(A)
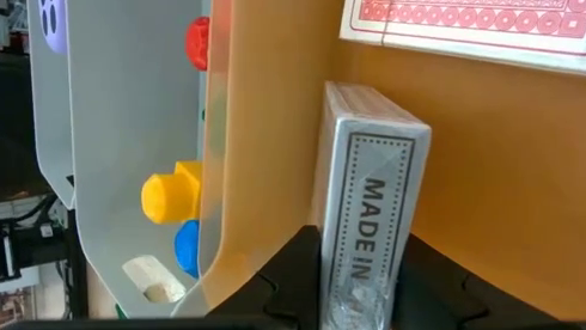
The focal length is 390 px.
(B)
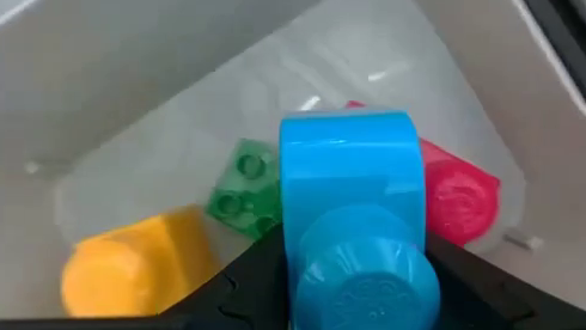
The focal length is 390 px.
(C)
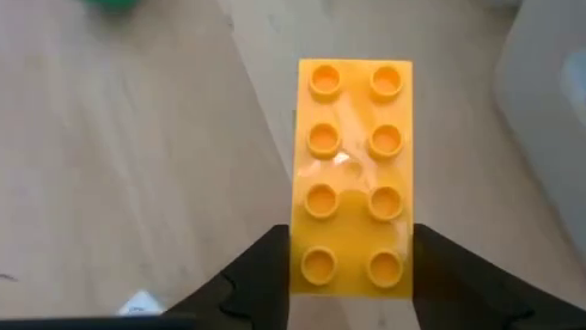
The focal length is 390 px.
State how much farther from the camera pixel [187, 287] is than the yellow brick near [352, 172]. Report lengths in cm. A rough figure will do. 6
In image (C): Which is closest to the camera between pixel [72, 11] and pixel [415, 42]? pixel [415, 42]
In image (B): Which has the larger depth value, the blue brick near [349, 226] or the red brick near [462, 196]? red brick
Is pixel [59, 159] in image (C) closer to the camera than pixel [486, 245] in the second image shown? No.
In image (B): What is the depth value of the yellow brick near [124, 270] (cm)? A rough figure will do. 11
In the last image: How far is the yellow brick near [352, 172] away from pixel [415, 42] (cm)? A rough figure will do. 11
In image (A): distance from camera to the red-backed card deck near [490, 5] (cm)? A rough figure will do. 11
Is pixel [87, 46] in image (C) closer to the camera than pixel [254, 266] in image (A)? No.
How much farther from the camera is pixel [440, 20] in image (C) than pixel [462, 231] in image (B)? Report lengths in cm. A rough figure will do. 6
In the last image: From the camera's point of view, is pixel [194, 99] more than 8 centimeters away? Yes.
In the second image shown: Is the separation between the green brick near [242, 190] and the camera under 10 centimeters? No.
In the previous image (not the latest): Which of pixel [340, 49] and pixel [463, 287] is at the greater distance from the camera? pixel [340, 49]
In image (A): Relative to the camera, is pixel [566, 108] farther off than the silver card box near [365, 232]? Yes.
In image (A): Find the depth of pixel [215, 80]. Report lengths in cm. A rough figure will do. 14
